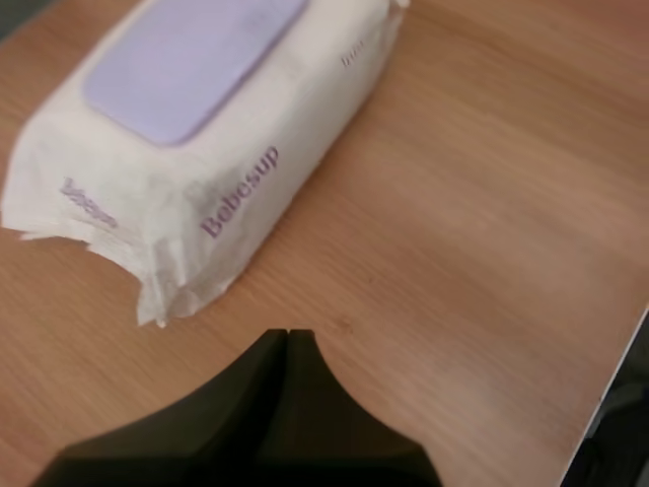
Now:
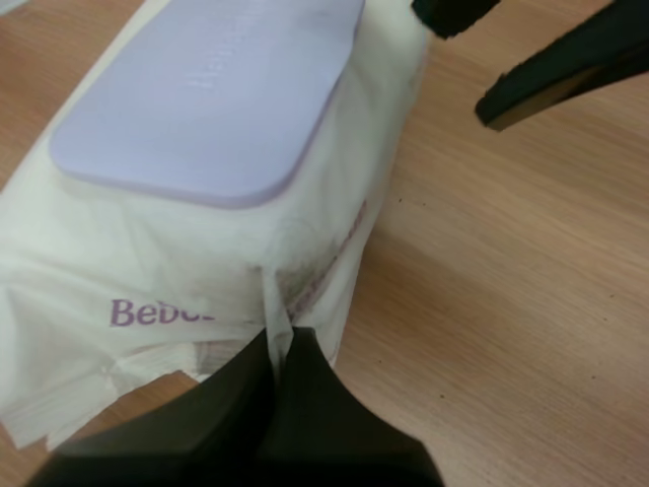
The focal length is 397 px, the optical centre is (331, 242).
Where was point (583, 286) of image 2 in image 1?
[505, 208]
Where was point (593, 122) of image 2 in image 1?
[556, 66]
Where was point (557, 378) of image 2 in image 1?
[464, 275]
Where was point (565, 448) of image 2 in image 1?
[457, 322]
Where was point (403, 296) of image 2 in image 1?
[354, 209]
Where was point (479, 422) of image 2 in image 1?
[395, 299]
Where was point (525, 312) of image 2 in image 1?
[450, 226]
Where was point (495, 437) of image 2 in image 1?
[405, 310]
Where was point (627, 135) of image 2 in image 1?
[586, 78]
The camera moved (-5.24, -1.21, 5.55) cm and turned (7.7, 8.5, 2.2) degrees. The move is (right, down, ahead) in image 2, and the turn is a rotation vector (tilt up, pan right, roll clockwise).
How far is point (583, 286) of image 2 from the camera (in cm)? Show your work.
Match in image 1: (505, 208)
Lens distortion: small
With the camera's turn undone = (505, 208) rotated by (-7.7, -8.5, -2.2) degrees = (438, 257)
Shift in x = 438 - 583 = -145 px
Pixels from centre = 438 - 331 = 107 px
Depth = (focal length * move right - pixels from centre * move ahead) / shift = (397 * (-5.24) - 107 * 5.55) / (-145) = (-2080.28 - 593.85) / (-145) = -2674.13 / (-145) = 18.4 cm
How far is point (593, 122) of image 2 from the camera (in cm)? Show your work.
Match in image 1: (556, 66)
Lens distortion: small
With the camera's turn undone = (556, 66) rotated by (-7.7, -8.5, -2.2) degrees = (470, 129)
Shift in x = 470 - 593 = -123 px
Pixels from centre = 470 - 331 = 139 px
Depth = (focal length * move right - pixels from centre * move ahead) / shift = (397 * (-5.24) - 139 * 5.55) / (-123) = (-2080.28 - 771.45) / (-123) = -2851.73 / (-123) = 23.2 cm
